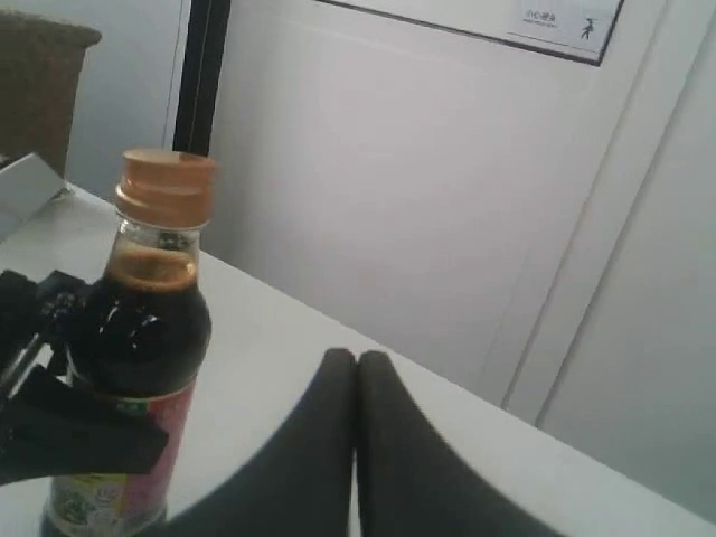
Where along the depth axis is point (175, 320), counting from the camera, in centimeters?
About 25.3 cm
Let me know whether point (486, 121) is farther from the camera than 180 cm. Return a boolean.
False
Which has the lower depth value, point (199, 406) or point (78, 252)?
Point (199, 406)
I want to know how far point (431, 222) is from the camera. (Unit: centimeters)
About 99.5 cm
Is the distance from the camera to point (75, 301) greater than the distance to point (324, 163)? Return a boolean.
False
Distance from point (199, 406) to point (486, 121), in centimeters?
About 66.9 cm
